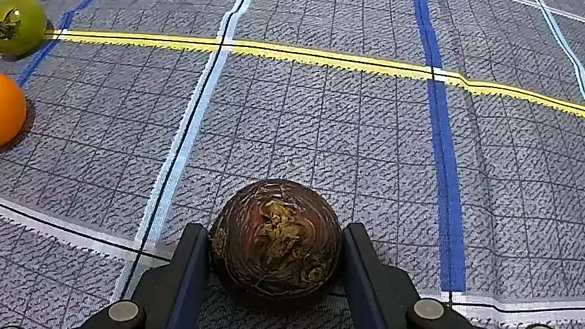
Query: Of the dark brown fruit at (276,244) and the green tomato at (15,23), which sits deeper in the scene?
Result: Looks like the green tomato.
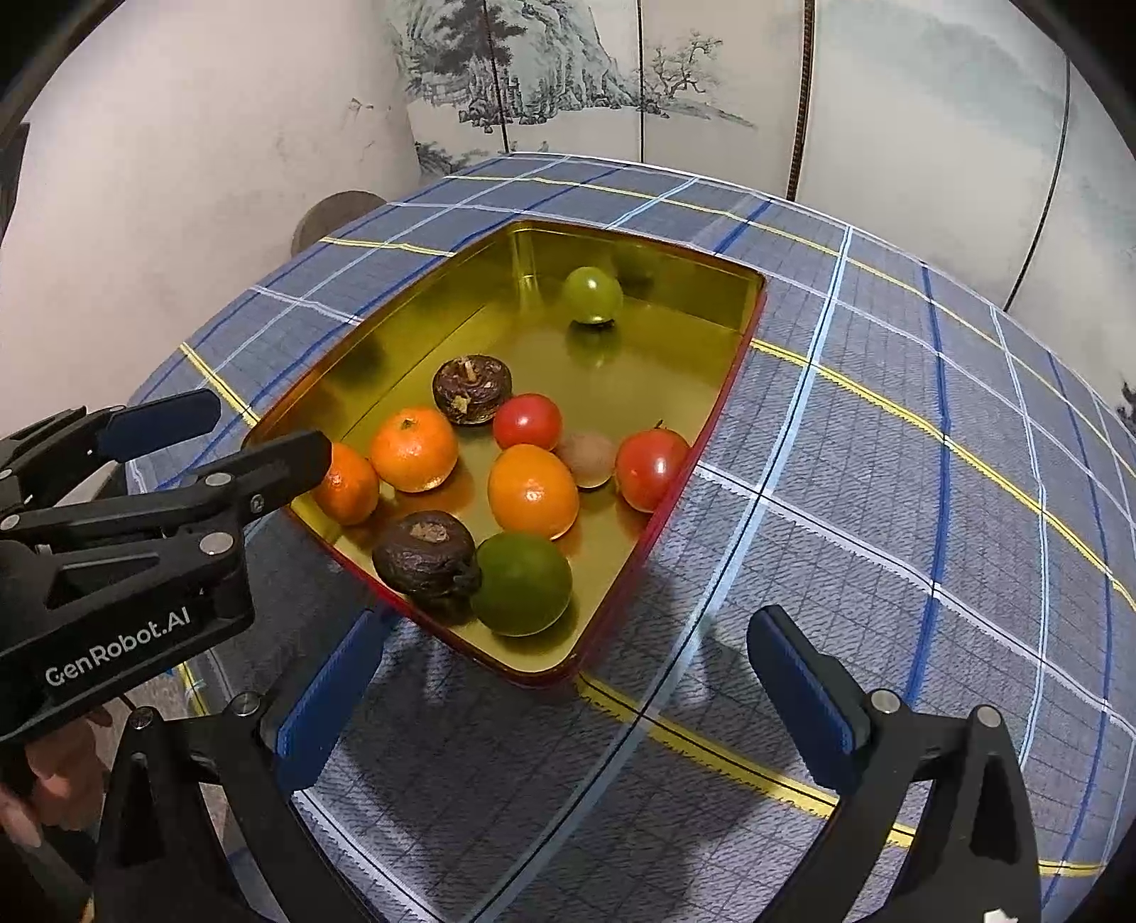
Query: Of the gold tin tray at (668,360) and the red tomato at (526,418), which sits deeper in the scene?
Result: Looks like the gold tin tray.
